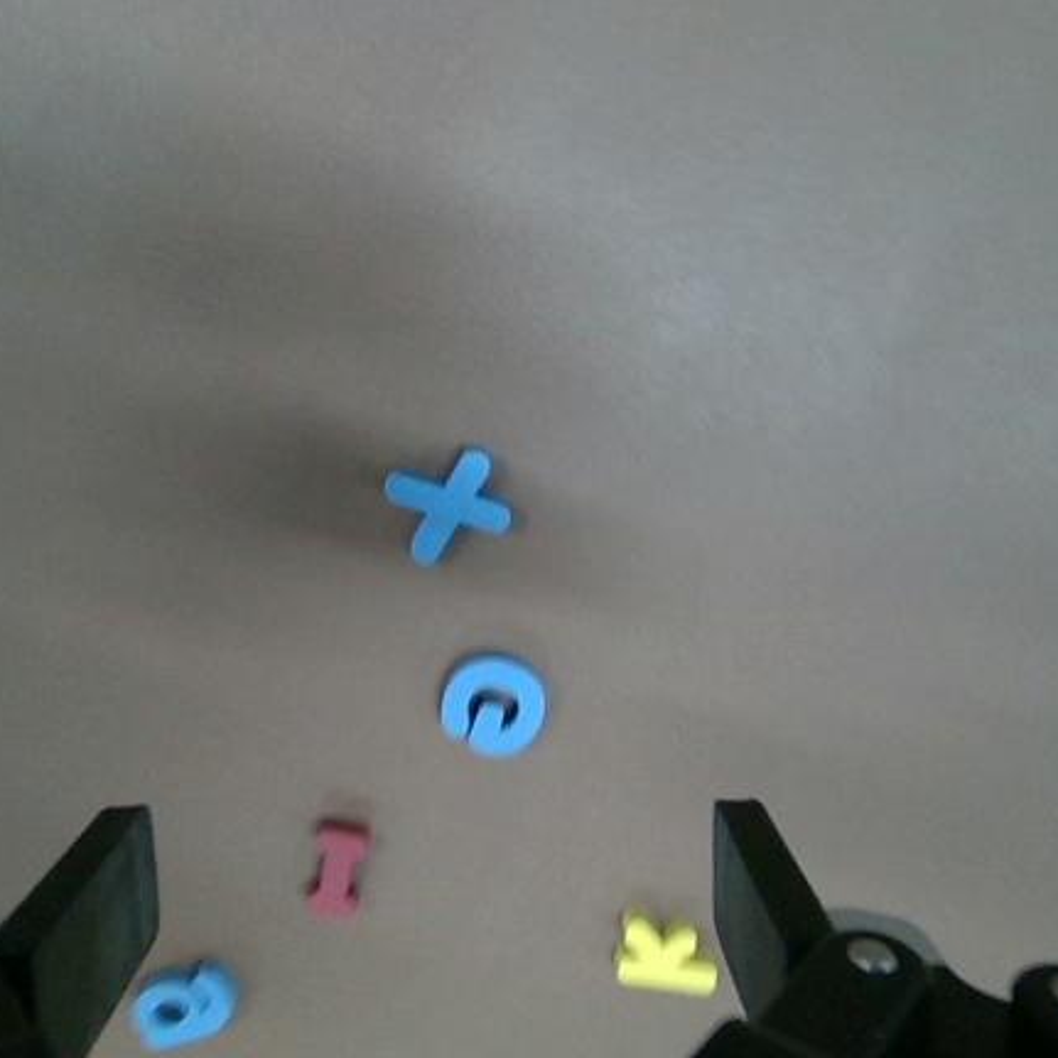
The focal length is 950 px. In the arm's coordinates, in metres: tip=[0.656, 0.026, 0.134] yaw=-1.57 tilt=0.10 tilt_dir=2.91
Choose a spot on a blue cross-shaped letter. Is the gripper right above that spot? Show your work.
Blue cross-shaped letter: pixel (452, 504)
Where the gripper would land: (468, 578)
Gap right in the image ≈ -0.004 m
Gap up in the image ≈ 0.025 m
Image right, in the arm's axes = (cos(yaw), sin(yaw)) = (cos(-1.57), sin(-1.57)) = (0.001, -1.000)
Image up, in the arm's axes = (-sin(yaw), cos(yaw)) = (1.000, 0.001)
Move = gap right * image right + gap up * image up = -0.004 * (0.001, -1.000) + 0.025 * (1.000, 0.001) = (0.025, 0.004) m
Goal = tip + move = (0.656, 0.026) + (0.025, 0.004) = (0.681, 0.030) m
Length of the move = sqrt(0.025^2 + 0.004^2) = 0.025 m
Lined up (within 0.02 m)? 0.025 >= 0.02, so no
